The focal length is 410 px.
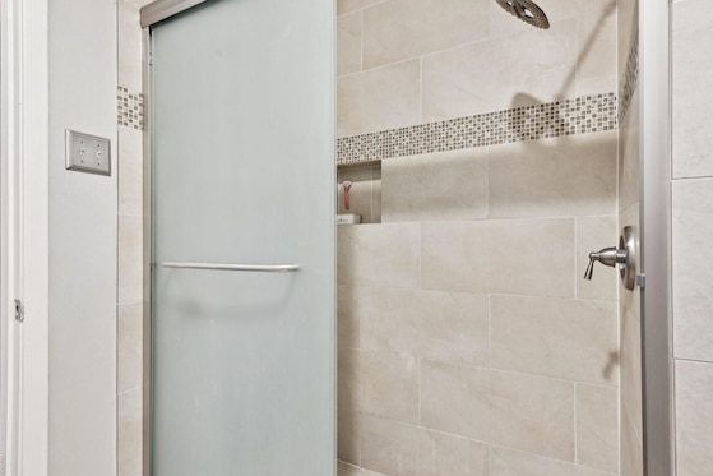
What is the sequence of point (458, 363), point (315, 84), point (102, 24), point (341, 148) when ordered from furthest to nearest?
point (341, 148), point (458, 363), point (102, 24), point (315, 84)

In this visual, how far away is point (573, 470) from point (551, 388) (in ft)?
0.83

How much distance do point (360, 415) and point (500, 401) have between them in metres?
0.60

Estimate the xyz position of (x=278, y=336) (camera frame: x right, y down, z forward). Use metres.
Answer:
(-0.20, 0.25, 1.04)

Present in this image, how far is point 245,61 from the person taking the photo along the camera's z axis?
108cm

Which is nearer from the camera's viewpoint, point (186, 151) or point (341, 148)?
point (186, 151)

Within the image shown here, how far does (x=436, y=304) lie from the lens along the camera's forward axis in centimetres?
149

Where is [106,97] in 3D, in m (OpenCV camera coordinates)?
(-0.70, -0.39, 1.16)

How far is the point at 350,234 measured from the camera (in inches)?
66.9

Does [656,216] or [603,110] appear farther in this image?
[603,110]

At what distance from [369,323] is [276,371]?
0.66 meters

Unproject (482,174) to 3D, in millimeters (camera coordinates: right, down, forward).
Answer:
(449, -226, 1425)

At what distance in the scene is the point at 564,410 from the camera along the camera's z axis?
1.26 metres

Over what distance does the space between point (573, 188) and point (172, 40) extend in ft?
4.24

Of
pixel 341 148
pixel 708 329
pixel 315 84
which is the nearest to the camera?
pixel 708 329

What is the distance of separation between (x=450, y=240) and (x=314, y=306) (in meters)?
0.67

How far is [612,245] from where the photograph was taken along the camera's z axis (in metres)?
1.19

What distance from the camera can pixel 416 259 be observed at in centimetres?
154

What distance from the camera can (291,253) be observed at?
1010 mm

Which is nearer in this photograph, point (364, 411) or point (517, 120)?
point (517, 120)

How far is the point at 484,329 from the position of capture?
139 cm

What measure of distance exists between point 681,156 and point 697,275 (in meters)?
0.17

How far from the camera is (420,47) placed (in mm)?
1560
